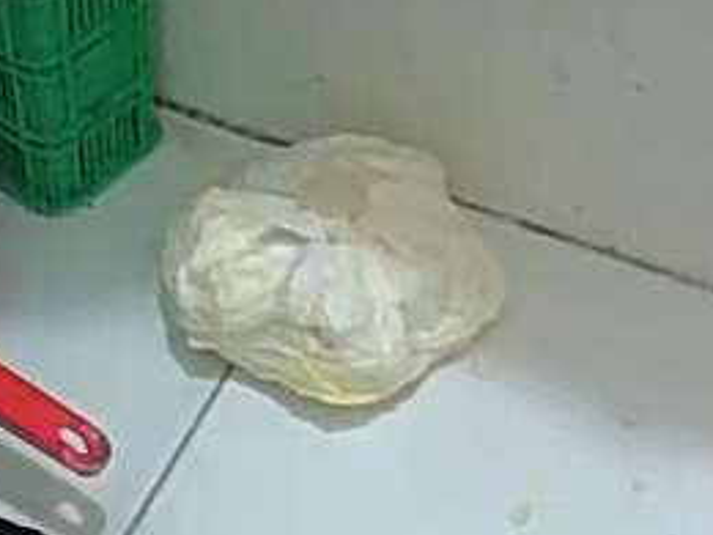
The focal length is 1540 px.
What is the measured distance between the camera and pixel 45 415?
693 millimetres

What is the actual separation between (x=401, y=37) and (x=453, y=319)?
163mm

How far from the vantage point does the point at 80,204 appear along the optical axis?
0.91 m

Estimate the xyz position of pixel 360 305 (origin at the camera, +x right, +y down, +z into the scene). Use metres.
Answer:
(0.002, 0.019, 0.758)

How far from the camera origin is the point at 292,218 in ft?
2.55

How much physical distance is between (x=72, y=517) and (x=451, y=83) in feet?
1.03

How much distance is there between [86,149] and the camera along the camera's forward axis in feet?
2.94

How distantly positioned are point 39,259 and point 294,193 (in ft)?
0.58

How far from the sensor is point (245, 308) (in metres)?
0.77

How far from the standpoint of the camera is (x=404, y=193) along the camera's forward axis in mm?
808

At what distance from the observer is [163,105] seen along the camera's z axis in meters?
0.98

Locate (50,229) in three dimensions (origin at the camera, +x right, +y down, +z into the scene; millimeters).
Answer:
(-179, -22, 895)

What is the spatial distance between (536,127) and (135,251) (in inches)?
9.60

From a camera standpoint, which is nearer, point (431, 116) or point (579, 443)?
point (579, 443)

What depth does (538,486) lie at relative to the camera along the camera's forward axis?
0.78 metres

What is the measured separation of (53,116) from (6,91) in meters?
0.03

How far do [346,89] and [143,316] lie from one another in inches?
6.85

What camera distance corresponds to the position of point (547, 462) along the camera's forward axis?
2.583ft

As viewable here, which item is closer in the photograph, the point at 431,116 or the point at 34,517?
the point at 34,517

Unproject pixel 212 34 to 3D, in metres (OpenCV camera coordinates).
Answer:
(-0.085, -0.137, 0.902)
